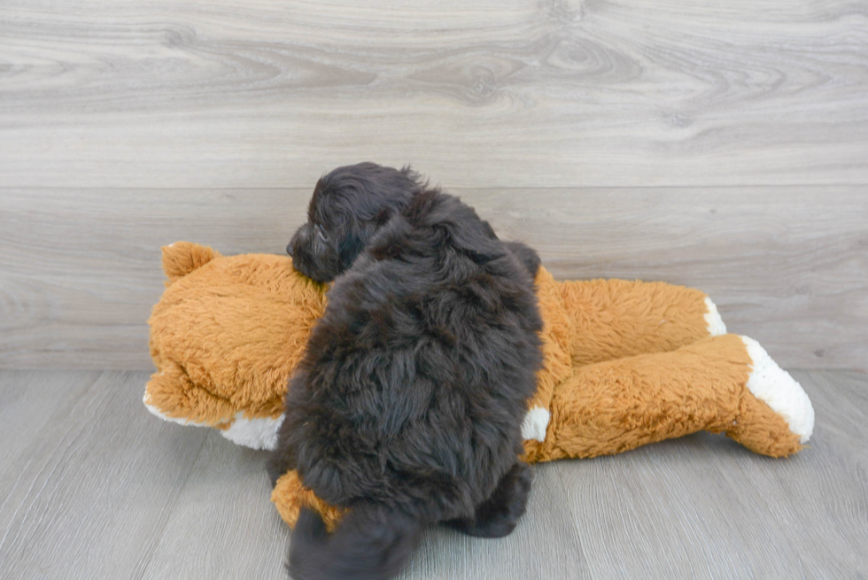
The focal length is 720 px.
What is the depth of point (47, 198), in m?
0.826
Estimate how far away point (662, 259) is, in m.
0.851
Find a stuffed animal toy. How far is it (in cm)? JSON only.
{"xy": [569, 412], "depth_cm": 70.2}
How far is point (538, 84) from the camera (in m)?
0.788
